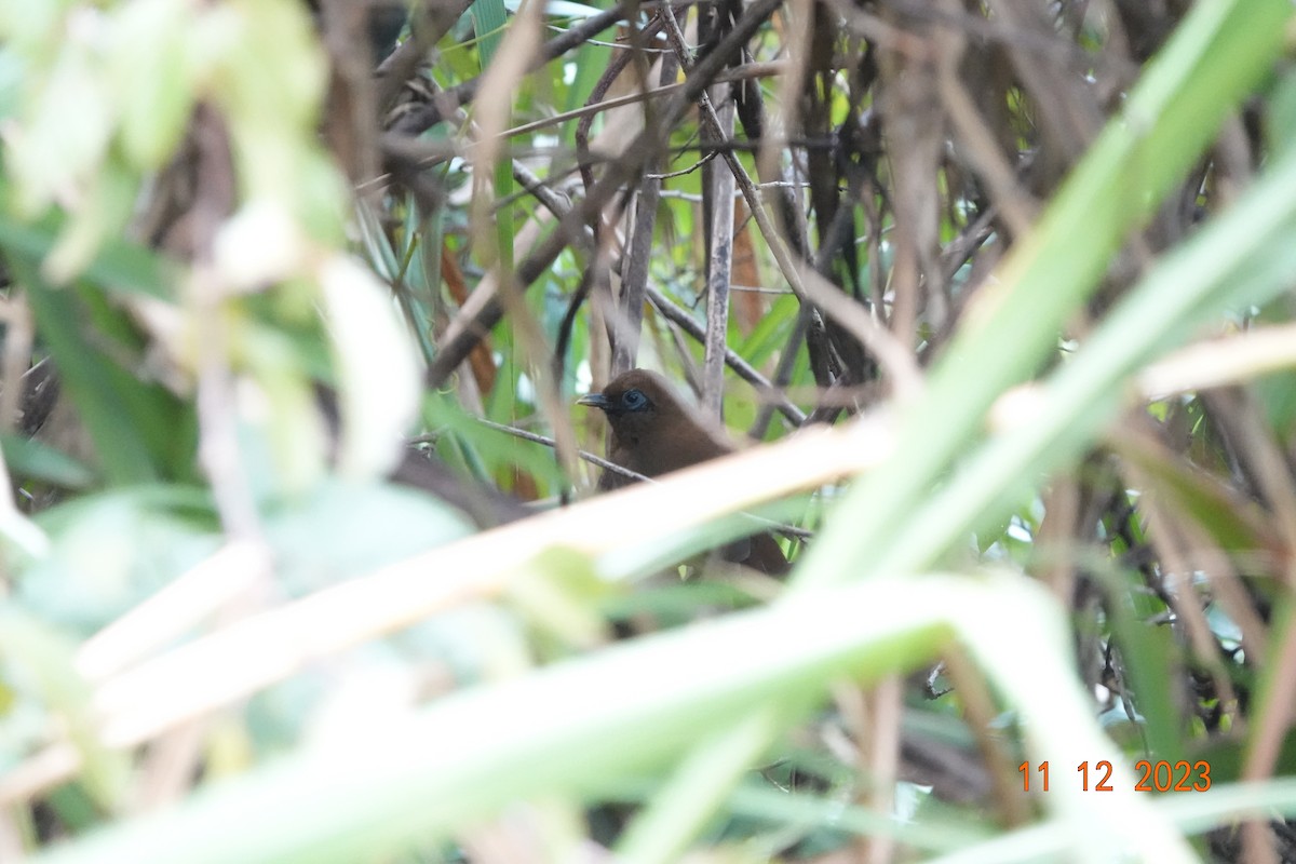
distance from the brown bird located at (667,447) to the surface at (1069,270) is roughly 427 millimeters
Ranking the brown bird located at (667,447) and the surface at (211,609) by depth, the farther comes out as the brown bird located at (667,447).
Relative to the camera, the surface at (1069,270) sits at a depth of 395 millimeters.
Measured in 3D, the distance from the surface at (1085,117) to the surface at (274,181) is 177 millimeters.
The photo places the surface at (274,181) at a depth of 379 millimeters.
The camera is separated from the surface at (1085,117) by 430 millimeters.
